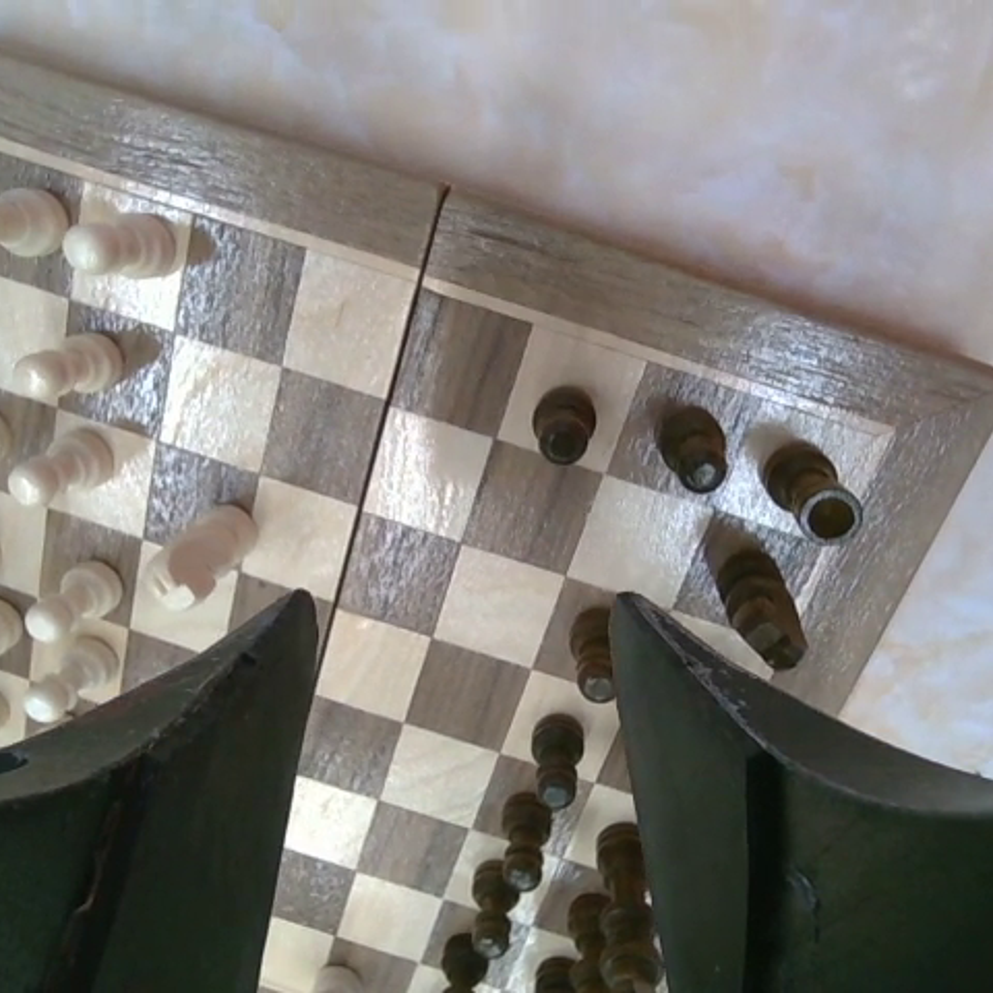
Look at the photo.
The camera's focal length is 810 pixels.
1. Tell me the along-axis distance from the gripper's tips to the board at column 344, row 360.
0.080 metres
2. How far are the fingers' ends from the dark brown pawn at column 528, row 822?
0.117 metres
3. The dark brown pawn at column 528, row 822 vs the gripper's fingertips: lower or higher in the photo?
lower
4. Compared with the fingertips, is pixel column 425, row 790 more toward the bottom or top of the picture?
bottom
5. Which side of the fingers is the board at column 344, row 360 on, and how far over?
left 0.031 metres
